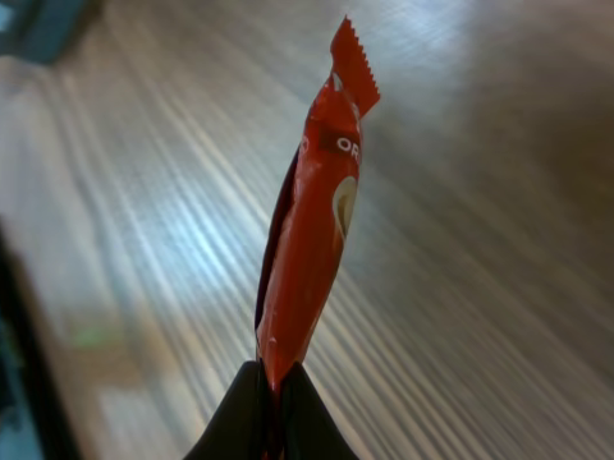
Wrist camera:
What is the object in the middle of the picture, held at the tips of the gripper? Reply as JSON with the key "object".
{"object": "red packet"}

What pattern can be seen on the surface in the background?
It has blurry diagonal streaks that look like wood grain.

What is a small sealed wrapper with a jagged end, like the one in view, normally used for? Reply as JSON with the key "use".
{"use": "holding and protecting a small product, such as a snack or sweet, until it is opened"}

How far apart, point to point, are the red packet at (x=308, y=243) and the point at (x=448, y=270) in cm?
9.8

